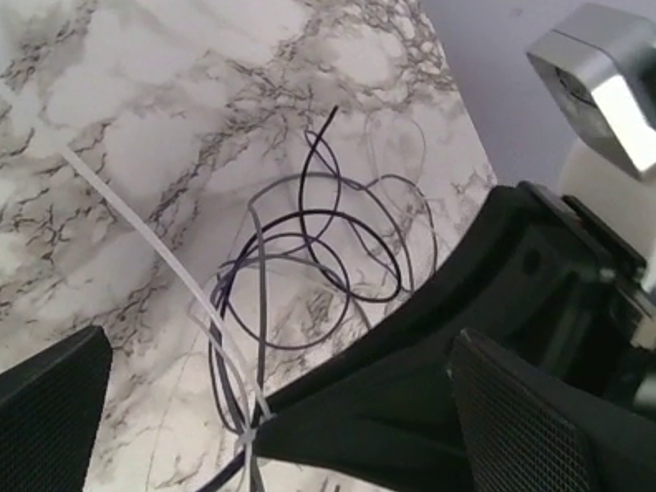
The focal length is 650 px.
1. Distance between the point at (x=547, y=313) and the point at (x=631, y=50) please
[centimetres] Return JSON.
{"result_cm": 7.3}
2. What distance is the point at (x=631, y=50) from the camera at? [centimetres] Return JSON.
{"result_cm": 17.0}
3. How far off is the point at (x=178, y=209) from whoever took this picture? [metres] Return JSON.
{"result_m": 0.338}
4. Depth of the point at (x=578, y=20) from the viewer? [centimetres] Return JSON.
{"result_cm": 19.2}
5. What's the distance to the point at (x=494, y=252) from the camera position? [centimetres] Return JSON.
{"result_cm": 21.4}
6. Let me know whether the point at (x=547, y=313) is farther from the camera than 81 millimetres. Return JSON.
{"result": true}
